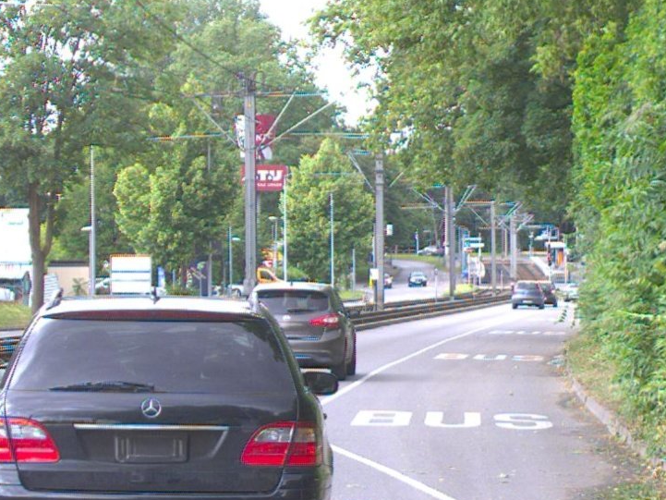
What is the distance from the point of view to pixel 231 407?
1441cm

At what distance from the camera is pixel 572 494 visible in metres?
23.1

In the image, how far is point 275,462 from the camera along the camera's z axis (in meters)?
14.4

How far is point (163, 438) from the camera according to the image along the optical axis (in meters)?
14.3

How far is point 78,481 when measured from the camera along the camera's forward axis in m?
14.3

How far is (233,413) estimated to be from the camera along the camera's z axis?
14374mm

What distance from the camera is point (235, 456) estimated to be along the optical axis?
1410 cm

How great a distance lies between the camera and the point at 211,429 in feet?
47.1

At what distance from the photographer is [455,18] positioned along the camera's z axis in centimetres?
3423
